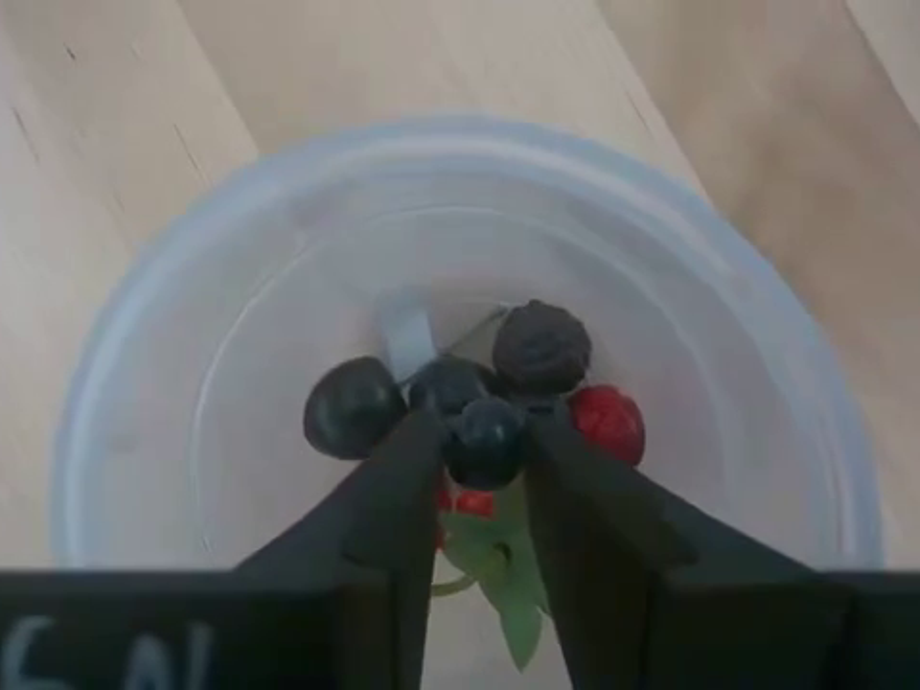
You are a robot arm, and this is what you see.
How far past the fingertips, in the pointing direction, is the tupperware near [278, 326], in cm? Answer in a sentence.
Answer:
The axial distance from the jaws to the tupperware near [278, 326] is 6.2 cm.
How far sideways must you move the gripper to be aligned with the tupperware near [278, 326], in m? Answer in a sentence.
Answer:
In the left-right direction, the tupperware near [278, 326] is displaced from the claw by 0.052 m left.
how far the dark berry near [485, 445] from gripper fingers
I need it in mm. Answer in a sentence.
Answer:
Measured from the fingertips, the dark berry near [485, 445] is 4 mm away.
